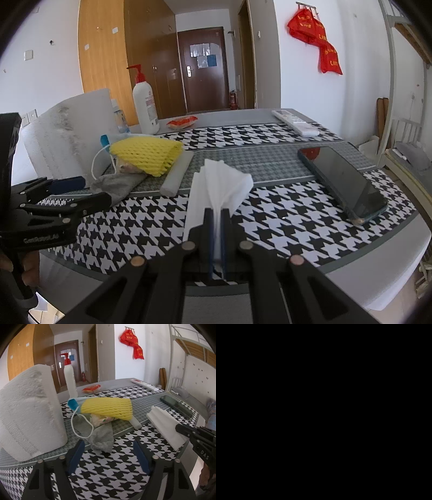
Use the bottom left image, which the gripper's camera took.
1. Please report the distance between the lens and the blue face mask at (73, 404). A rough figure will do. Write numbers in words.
fifteen centimetres
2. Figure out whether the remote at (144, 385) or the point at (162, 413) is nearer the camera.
the point at (162, 413)
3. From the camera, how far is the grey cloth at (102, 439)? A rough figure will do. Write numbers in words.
fifteen centimetres
